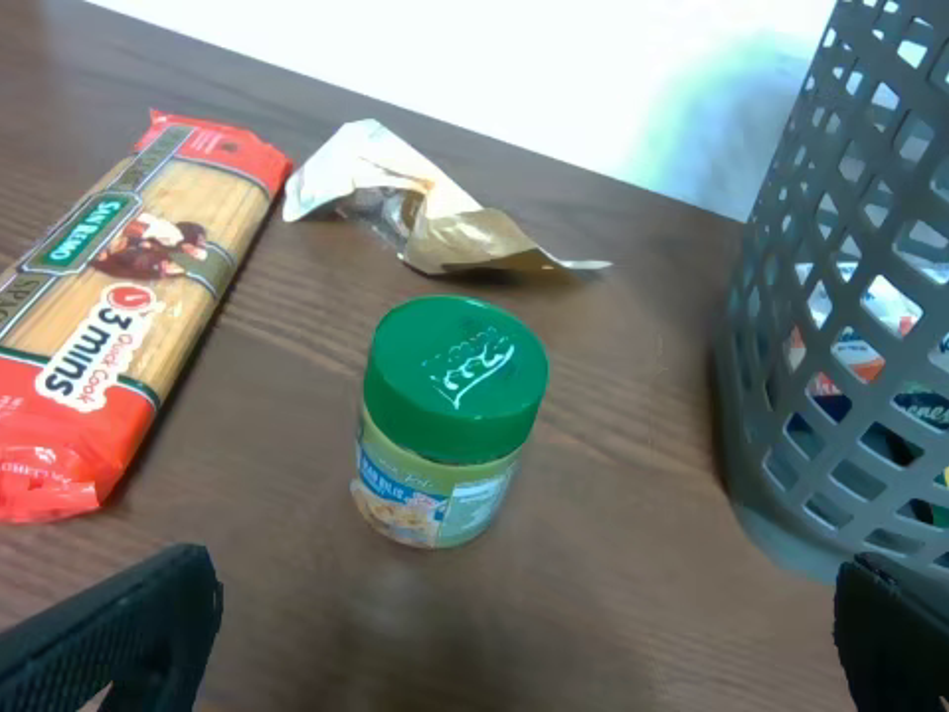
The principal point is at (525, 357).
Find x, y, z, in centimeters, such that the long red pasta packet is at the fingertip point plus (x, y, z) along the camera axes x forward, y right, z up.
(13.8, -18.2, 1.9)
Please determine the vector pointing from the gripper's fingertips to the beige wrapper, with components in centimeters along the camera axes (x forward, y right, z up).
(31.1, -10.0, 14.9)
What is the position of the green-lidded jar relative to the gripper's fingertip point, as x, y, z in centimeters with camera axes x forward, y right, z up?
(13.2, -2.3, 3.2)
